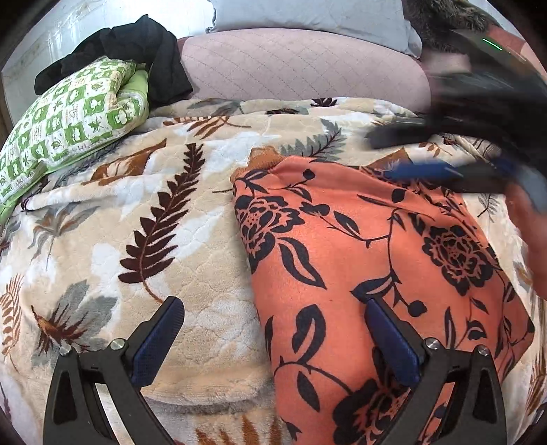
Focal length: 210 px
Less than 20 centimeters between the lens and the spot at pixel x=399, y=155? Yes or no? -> no
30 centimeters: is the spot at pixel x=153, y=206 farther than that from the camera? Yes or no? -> no
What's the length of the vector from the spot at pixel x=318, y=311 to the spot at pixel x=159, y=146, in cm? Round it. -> 35 centimeters
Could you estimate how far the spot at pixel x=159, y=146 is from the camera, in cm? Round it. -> 31 centimeters
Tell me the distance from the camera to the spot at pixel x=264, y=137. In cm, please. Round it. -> 29 centimeters
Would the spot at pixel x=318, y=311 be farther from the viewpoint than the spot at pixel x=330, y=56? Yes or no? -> no
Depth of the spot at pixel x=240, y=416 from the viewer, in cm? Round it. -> 9 centimeters
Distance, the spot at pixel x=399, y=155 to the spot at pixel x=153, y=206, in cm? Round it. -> 36 centimeters
